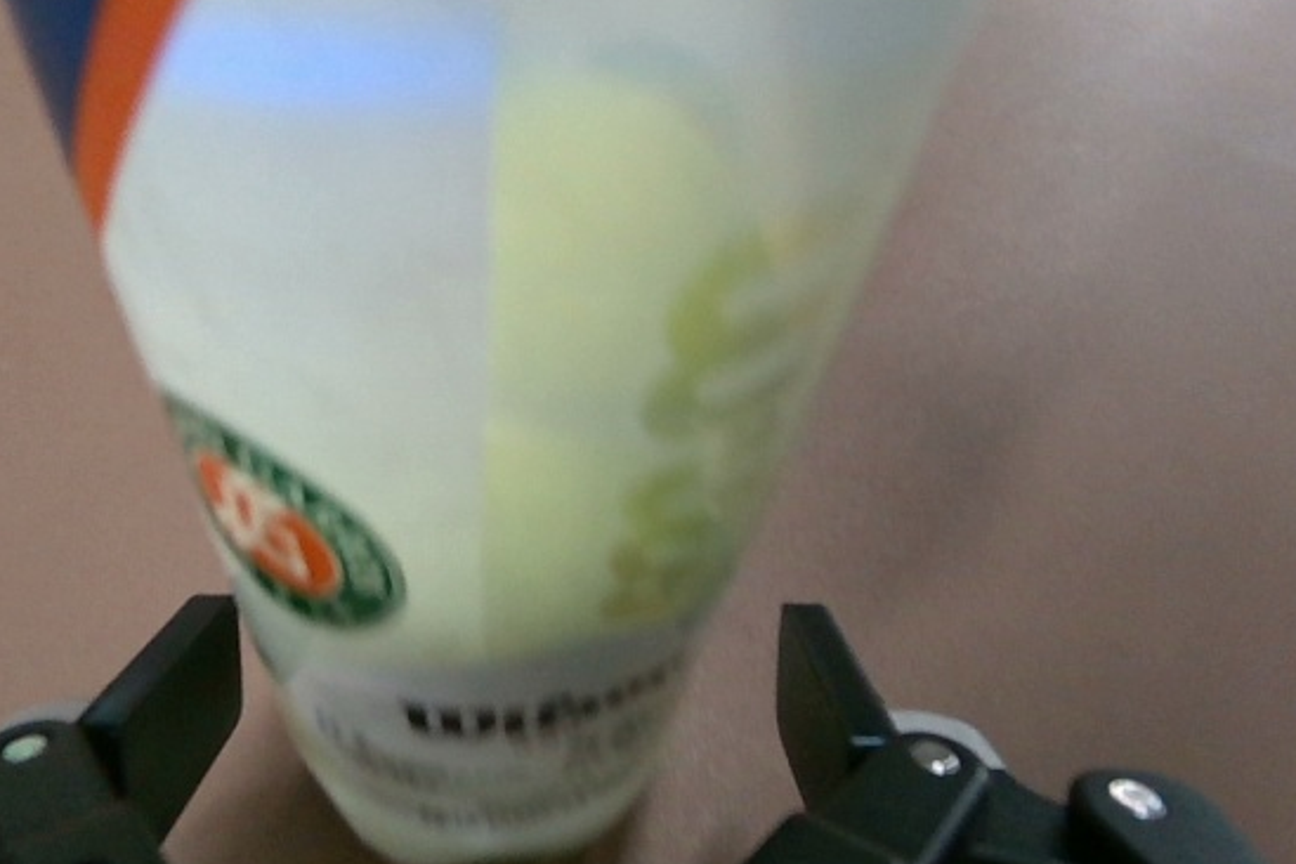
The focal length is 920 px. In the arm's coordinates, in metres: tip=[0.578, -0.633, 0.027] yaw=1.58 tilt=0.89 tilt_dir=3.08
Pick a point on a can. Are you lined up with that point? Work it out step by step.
Can: at (397, 213)
Going straight down, the gripper lands at: (507, 725)
Gap right in the picture ≈ -0.011 m
Gap up in the picture ≈ -0.022 m (measured parallel to the ground, though from here the point appears above the landing spot)
Picture right, in the arm's axes = (cos(yaw), sin(yaw)) = (cos(1.58), sin(1.58)) = (-0.009, 1.000)
Picture up, in the arm's axes = (-sin(yaw), cos(yaw)) = (-1.000, -0.009)
Move = gap right · picture right + gap up · picture up = -0.011 · (-0.009, 1.000) + (-0.022) · (-1.000, -0.009) = (0.022, -0.011) m
New position = tip + move = (0.578, -0.633) + (0.022, -0.011) = (0.600, -0.644) m
Distance to move = √(0.022² + (-0.011)²) = 0.025 m
Lined up (within 0.02 m)? 0.025 ≥ 0.02, so no
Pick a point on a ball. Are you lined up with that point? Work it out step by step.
Ball: at (598, 355)
Going straight down, the gripper lands at: (507, 725)
Gap right in the picture ≈ 0.005 m
Gap up in the picture ≈ -0.022 m (measured parallel to the ground, though from here the point appears above the landing spot)
Picture right, in the arm's axes = (cos(yaw), sin(yaw)) = (cos(1.58), sin(1.58)) = (-0.009, 1.000)
Picture up, in the arm's axes = (-sin(yaw), cos(yaw)) = (-1.000, -0.009)
Move = gap right · picture right + gap up · picture up = 0.005 · (-0.009, 1.000) + (-0.022) · (-1.000, -0.009) = (0.022, 0.005) m
New position = tip + move = (0.578, -0.633) + (0.022, 0.005) = (0.600, -0.628) m
Distance to move = √(0.022² + 0.005²) = 0.023 m
Lined up (within 0.02 m)? 0.023 ≥ 0.02, so no
